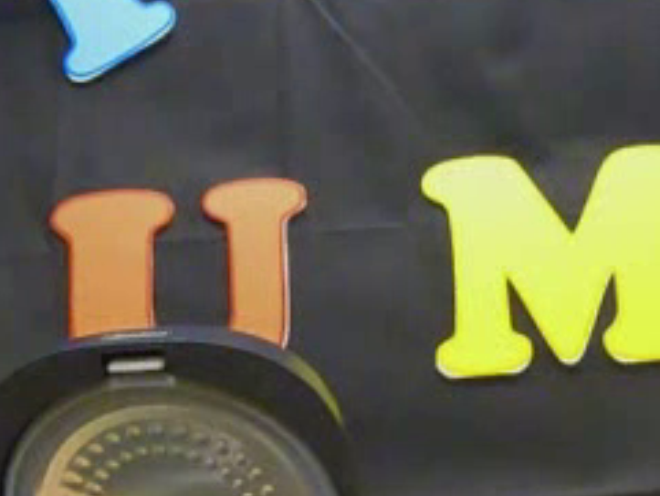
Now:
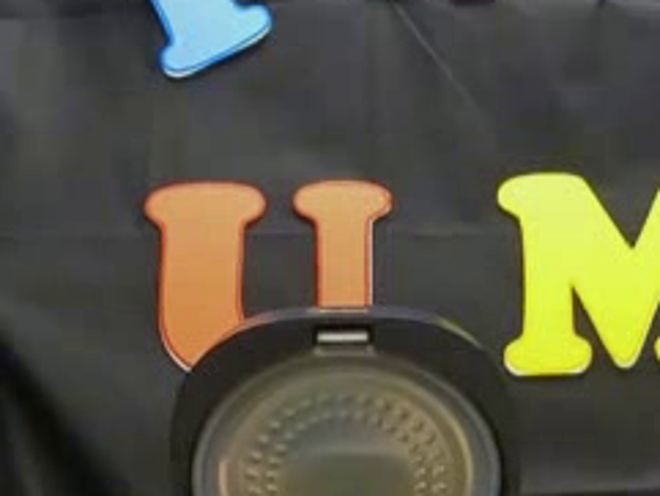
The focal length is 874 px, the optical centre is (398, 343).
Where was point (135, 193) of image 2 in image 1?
[41, 205]
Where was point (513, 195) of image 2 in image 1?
[439, 183]
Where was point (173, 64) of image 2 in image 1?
[77, 68]
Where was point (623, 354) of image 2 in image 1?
[567, 350]
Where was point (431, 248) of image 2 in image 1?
[352, 244]
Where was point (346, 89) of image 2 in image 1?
[257, 81]
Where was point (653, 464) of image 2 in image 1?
[609, 468]
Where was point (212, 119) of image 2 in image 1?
[118, 122]
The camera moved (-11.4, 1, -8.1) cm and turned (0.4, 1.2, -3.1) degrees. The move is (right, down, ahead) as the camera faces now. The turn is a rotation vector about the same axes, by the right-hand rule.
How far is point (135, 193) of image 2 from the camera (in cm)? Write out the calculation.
Match in image 1: (41, 205)
Lens distortion: too large to triangulate
Estimated depth ≈ 109.5 cm
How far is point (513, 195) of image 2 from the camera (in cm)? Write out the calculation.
Match in image 1: (439, 183)
Lens distortion: too large to triangulate
Estimated depth ≈ 110.3 cm
